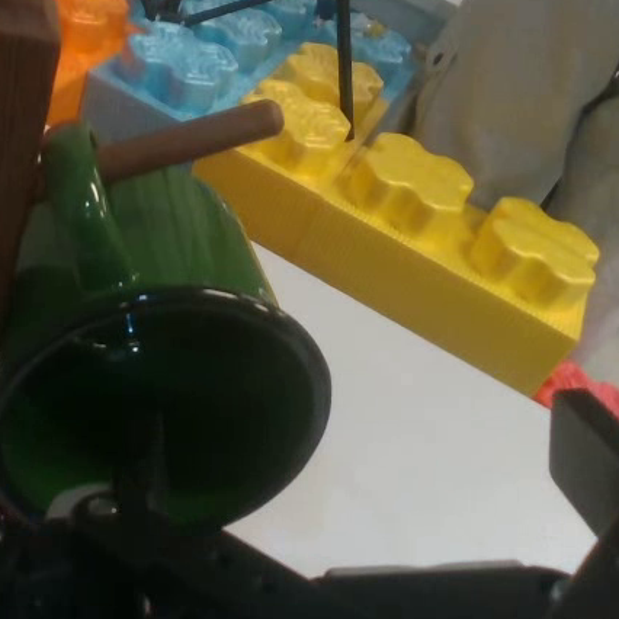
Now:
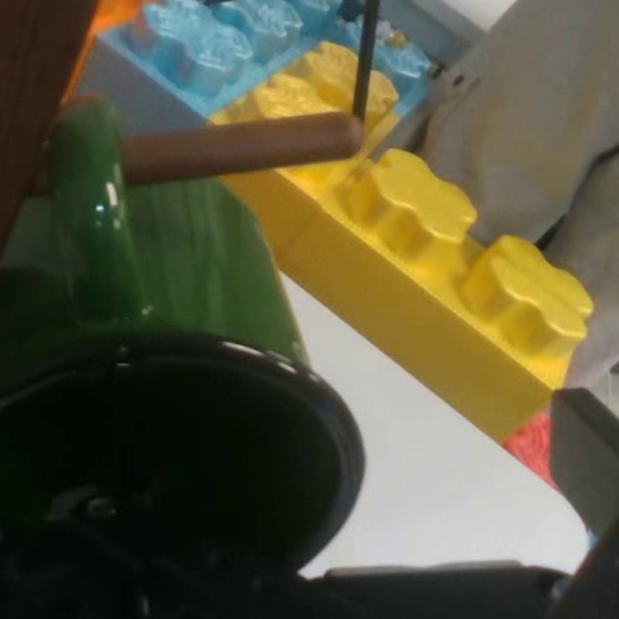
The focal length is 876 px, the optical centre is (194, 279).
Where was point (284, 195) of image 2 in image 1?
[286, 193]
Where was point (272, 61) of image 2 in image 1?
[258, 69]
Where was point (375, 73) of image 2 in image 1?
[357, 64]
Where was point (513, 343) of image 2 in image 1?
[526, 299]
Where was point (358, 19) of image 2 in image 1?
[334, 16]
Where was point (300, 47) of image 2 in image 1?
[282, 51]
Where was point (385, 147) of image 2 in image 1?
[377, 132]
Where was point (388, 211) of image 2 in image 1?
[387, 192]
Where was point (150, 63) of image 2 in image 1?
[142, 89]
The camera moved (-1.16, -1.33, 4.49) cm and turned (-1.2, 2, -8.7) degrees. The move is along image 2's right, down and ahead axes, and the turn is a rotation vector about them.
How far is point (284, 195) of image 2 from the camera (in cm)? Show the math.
In image 1: (286, 193)
Lens distortion: small
With the camera's turn undone = (286, 193) rotated by (1.2, -2, 8.7) degrees = (269, 187)
Parallax in x = 269 - 284 = -15 px
Pixels from centre = 269 - 194 = 75 px
Depth = (focal length * move right - pixels from centre * move ahead) / parallax = (876 * (-1.16) - 75 * 4.49) / (-15) = (-1016.16 - 336.75) / (-15) = -1352.91 / (-15) = 90.2 cm
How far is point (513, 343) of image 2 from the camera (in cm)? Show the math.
In image 1: (526, 299)
Lens distortion: small
With the camera's turn undone = (526, 299) rotated by (1.2, -2, 8.7) degrees = (486, 328)
Parallax in x = 486 - 513 = -27 px
Pixels from centre = 486 - 194 = 292 px
Depth = (focal length * move right - pixels from centre * move ahead) / parallax = (876 * (-1.16) - 292 * 4.49) / (-27) = (-1016.16 - 1311.08) / (-27) = -2327.24 / (-27) = 86.2 cm
